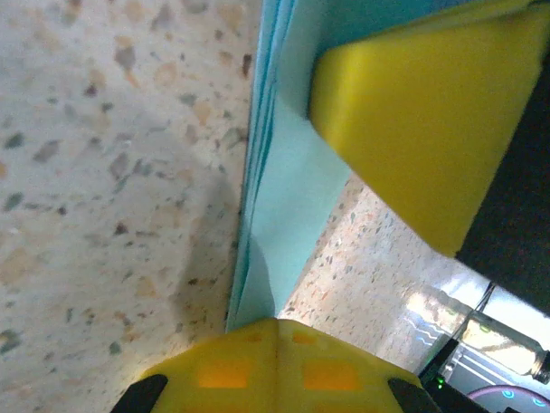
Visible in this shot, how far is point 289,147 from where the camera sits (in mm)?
73

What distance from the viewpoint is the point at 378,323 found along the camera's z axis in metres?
0.174

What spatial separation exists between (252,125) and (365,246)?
7.6 cm

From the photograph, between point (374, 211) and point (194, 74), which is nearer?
point (194, 74)

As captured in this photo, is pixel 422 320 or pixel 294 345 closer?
pixel 294 345

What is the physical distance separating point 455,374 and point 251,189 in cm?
71.3

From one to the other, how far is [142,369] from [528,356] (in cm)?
53.7

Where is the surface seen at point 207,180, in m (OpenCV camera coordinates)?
(-0.012, -0.004, 0.061)

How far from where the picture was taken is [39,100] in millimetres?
39

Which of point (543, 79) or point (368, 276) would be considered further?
point (368, 276)

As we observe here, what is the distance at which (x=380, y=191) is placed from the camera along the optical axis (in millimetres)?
61

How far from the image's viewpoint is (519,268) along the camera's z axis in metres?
0.052

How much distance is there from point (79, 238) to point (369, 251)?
102 millimetres

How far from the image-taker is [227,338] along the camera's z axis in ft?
0.256

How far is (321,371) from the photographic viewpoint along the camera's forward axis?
0.071 meters

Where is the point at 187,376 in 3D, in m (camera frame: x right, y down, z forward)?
(-0.016, 0.031, 0.064)

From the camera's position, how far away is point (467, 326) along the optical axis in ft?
1.605

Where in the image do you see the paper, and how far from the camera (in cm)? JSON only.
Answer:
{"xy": [289, 184], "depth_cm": 7.8}
